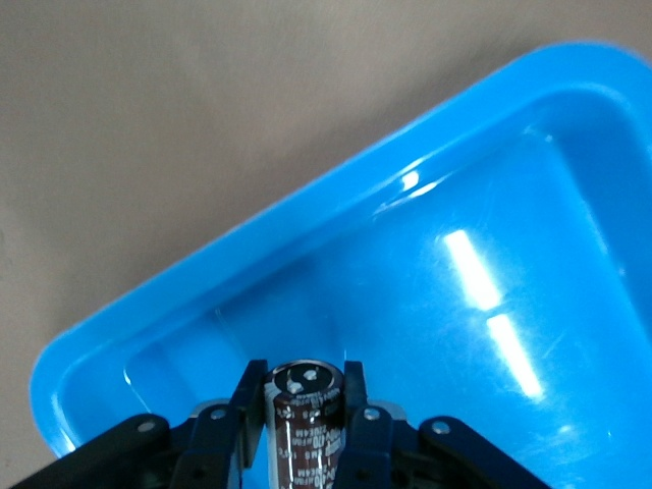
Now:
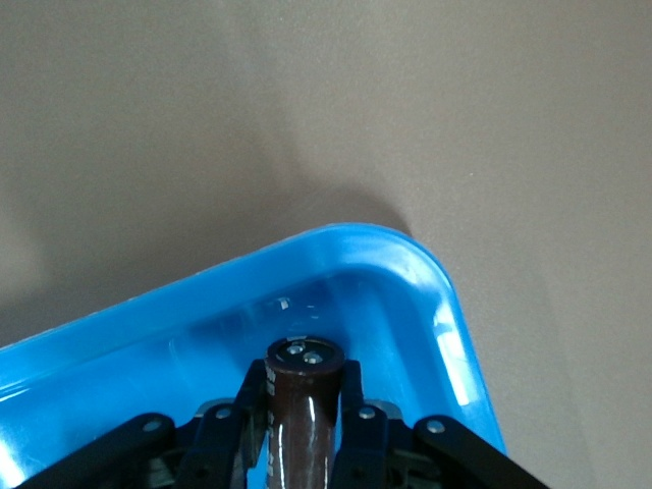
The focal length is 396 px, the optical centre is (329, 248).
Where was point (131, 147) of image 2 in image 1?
[309, 35]
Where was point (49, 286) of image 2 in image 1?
[239, 191]
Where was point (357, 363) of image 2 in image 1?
on the gripper
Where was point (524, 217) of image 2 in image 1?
out of view
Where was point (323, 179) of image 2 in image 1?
[497, 33]
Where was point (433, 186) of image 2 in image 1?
[614, 17]
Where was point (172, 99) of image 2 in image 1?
out of view
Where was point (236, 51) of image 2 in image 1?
out of view
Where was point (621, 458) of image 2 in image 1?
out of view
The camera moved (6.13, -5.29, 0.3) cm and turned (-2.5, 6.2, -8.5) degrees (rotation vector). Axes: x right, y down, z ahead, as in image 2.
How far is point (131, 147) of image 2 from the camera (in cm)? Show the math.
Match in image 1: (309, 35)
Lens distortion: small
With the camera's turn undone = (309, 35) rotated by (2.5, -6.2, 8.5) degrees = (299, 7)
Shift in x = 299 - 131 = 168 px
Pixels from centre = 299 - 329 = -30 px
Depth = (focal length * move right - pixels from centre * move ahead) / shift = (396 * 6.13 - (-30) * 0.3) / 168 = (2427.48 - (-9)) / 168 = 2436.48 / 168 = 14.5 cm
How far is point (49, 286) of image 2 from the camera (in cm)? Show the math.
Match in image 1: (239, 191)
Lens distortion: small
With the camera's turn undone = (239, 191) rotated by (2.5, -6.2, 8.5) degrees = (203, 155)
Shift in x = 203 - 49 = 154 px
Pixels from centre = 203 - 329 = -126 px
Depth = (focal length * move right - pixels from centre * move ahead) / shift = (396 * 6.13 - (-126) * 0.3) / 154 = (2427.48 - (-37.8)) / 154 = 2465.28 / 154 = 16.0 cm
